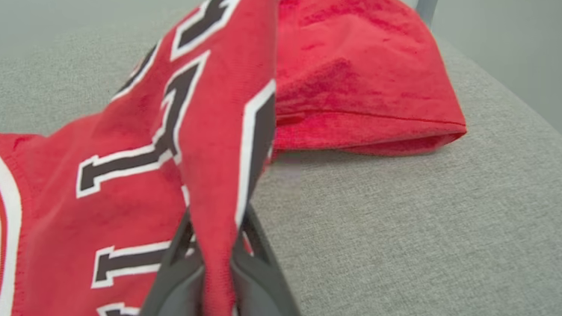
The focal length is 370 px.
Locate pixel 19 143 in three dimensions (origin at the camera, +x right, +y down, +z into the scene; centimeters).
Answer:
(-14.4, -0.9, 18.1)

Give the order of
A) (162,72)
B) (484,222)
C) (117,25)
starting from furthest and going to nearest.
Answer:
(117,25) > (484,222) > (162,72)

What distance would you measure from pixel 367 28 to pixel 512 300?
0.587ft

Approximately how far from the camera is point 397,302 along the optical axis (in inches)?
7.59

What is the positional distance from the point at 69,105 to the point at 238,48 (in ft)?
0.760

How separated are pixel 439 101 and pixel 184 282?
0.215 metres

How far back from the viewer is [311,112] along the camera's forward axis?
0.746ft

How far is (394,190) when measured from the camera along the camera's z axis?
0.238 meters

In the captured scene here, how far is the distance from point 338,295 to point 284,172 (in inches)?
3.11

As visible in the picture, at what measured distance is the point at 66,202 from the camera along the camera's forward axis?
0.123 meters

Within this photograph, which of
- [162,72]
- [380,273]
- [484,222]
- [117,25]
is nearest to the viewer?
[162,72]

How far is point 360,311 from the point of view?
187 mm

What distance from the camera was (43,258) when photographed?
4.93 inches

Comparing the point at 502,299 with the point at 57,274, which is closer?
the point at 57,274

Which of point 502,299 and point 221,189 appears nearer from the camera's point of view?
point 221,189

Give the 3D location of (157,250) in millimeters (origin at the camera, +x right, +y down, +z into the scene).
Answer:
(-39, 29, 110)

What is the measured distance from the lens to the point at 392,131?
0.776ft

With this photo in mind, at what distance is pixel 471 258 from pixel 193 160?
18.6 cm

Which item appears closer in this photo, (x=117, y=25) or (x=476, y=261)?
(x=476, y=261)

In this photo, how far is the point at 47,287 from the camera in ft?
0.409

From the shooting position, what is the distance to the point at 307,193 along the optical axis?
0.227 meters

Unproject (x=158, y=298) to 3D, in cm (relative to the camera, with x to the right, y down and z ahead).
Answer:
(-2.3, 2.7, 6.6)

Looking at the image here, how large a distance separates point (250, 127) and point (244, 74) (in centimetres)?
1.3
